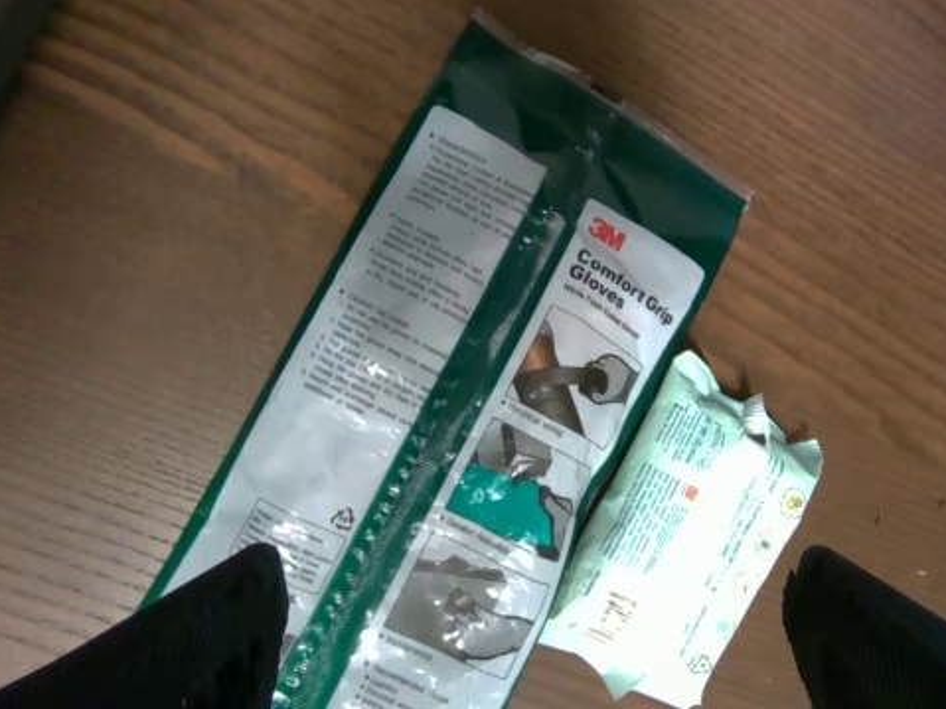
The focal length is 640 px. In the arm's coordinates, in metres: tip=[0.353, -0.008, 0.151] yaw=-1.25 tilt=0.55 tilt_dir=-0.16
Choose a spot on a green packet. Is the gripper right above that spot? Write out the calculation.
Green packet: at (451, 409)
Spot straight below the gripper: (420, 453)
Error right in the image ≈ 0.011 m
Error up in the image ≈ 0.016 m
Image right, in the arm's axes = (cos(yaw), sin(yaw)) = (cos(-1.25), sin(-1.25)) = (0.315, -0.949)
Image up, in the arm's axes = (-sin(yaw), cos(yaw)) = (0.949, 0.315)
Move = error right * image right + error up * image up = 0.011 * (0.315, -0.949) + 0.016 * (0.949, 0.315) = (0.019, -0.005) m
New position = tip + move = (0.353, -0.008) + (0.019, -0.005) = (0.372, -0.013) m
Distance to move = sqrt(0.019^2 + (-0.005)^2) = 0.01965 m
Lined up (within 0.02 m)? 0.01965 < 0.02, so yes
